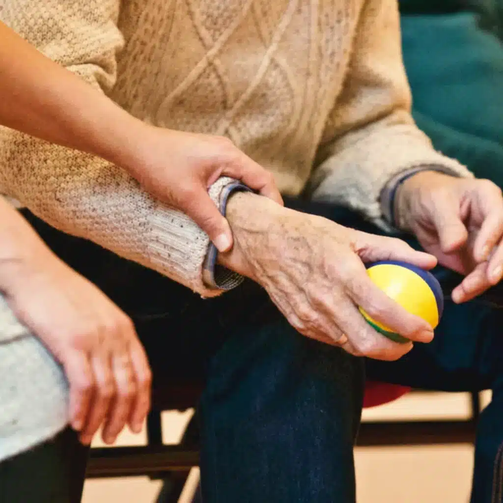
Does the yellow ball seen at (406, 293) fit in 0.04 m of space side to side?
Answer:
No
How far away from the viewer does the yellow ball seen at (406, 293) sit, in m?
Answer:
0.702 m
